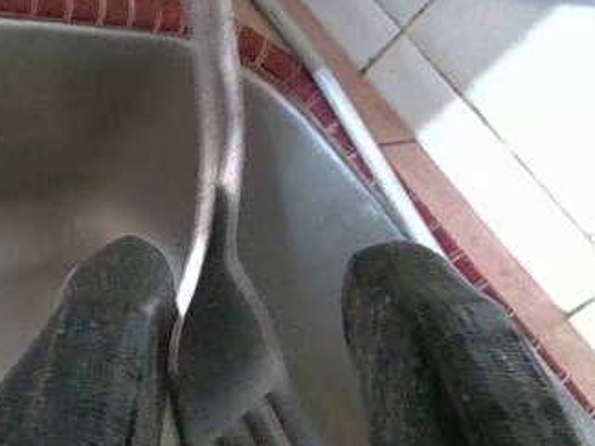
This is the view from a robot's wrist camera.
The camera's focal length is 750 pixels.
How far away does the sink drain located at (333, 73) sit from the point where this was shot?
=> I can't find the sink drain in this picture.
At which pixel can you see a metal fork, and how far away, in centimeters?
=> (224, 325), 10.6cm
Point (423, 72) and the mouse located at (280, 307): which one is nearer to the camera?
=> This image doesn't seem to have a mouse in it.
